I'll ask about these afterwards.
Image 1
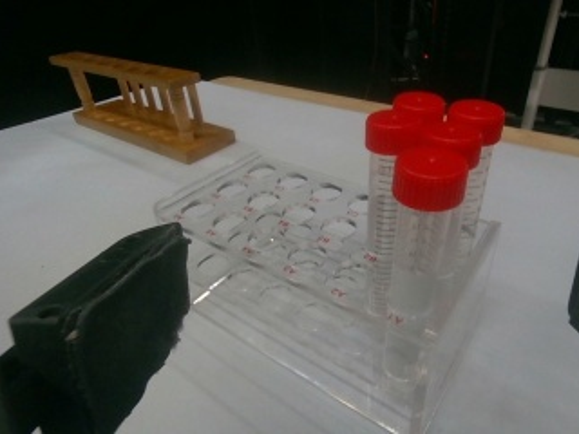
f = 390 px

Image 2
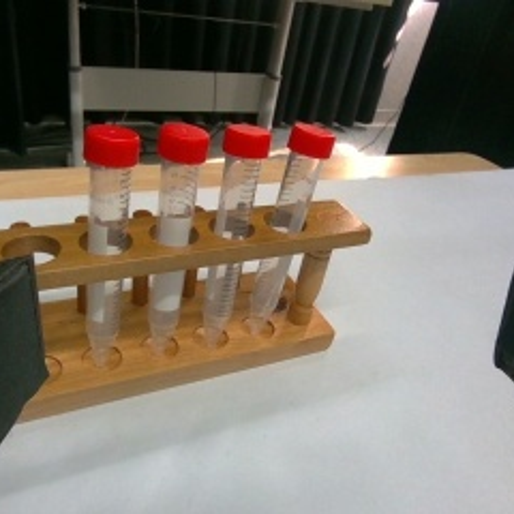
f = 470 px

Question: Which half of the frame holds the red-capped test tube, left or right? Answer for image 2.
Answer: left

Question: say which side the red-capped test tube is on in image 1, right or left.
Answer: right

